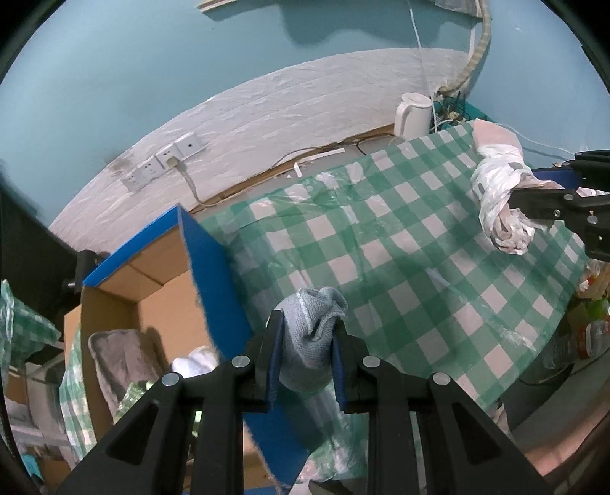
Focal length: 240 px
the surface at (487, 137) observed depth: 5 in
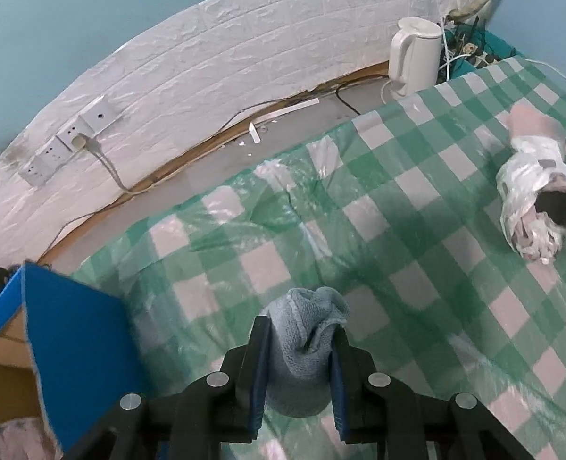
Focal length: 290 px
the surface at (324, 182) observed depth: 10 in
